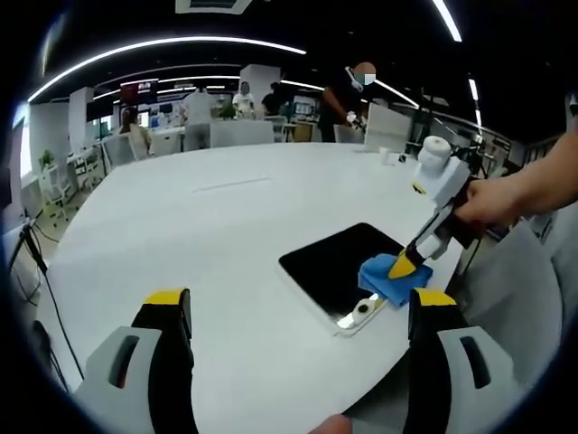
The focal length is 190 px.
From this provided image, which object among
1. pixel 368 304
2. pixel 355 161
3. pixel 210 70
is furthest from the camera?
pixel 210 70

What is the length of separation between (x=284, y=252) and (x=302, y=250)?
31 mm

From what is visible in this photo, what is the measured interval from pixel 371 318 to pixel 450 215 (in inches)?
6.53

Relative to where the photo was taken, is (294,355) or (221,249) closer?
(294,355)

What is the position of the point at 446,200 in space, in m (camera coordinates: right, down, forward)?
(0.175, -0.017, 0.172)

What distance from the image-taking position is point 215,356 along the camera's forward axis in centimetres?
15.7

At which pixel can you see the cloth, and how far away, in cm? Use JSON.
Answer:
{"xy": [386, 281], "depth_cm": 24.6}

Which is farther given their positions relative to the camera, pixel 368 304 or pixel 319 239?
pixel 319 239

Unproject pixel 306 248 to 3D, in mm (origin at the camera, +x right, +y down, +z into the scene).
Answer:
(19, 59, 339)

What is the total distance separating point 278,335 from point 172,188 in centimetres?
57.6

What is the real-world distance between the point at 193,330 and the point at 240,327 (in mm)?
62

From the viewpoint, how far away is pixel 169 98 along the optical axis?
351.6 cm

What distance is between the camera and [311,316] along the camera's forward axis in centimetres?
22.3

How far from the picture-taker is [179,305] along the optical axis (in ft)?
0.248

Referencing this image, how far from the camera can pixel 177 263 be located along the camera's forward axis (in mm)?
273

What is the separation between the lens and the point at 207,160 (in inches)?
34.09

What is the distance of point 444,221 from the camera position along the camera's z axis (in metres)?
0.174

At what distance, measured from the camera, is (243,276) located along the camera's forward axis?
0.898ft
